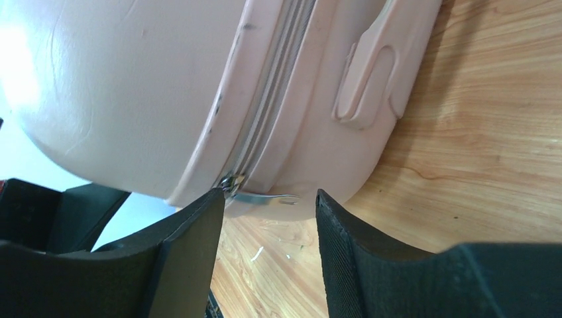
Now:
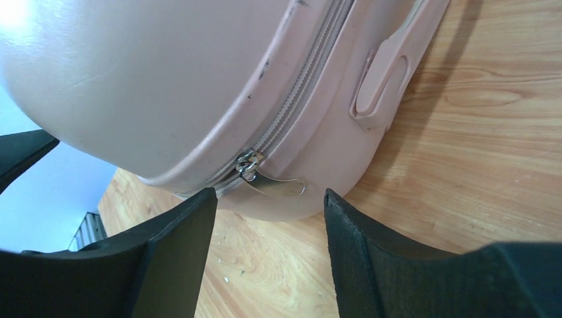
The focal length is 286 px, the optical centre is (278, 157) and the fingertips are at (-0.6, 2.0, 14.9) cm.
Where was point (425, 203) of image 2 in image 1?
[484, 135]
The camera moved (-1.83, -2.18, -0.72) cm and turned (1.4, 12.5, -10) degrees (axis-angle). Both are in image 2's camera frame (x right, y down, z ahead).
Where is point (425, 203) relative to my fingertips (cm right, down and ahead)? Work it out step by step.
In image 1: (484, 135)
Lens distortion: small
Without the rotation = (484, 135) rotated by (-1.4, -12.5, 10) degrees = (401, 171)
Parallax in y = 171 - 203 = -32 px
Pixels from centre = 171 - 157 = 14 px
Depth = (focal length * move down - pixels from centre * move ahead) / parallax = (286 * (-2.18) - 14 * (-0.72)) / (-32) = (-623.48 - (-10.08)) / (-32) = -613.4 / (-32) = 19.2 cm
Right of the camera = (x - centre x) * depth / focal length = (425 - 278) * 19.2 / 286 = 9.9 cm
Down from the camera = (y - centre y) * depth / focal length = (203 - 157) * 19.2 / 286 = 3.1 cm
From the fingertips = (right, down, depth) - fingertips = (9.9, 3.1, 19.2) - (-0.6, 2.0, 14.9) = (10.5, 1.1, 4.3) cm
Between the fingers? no
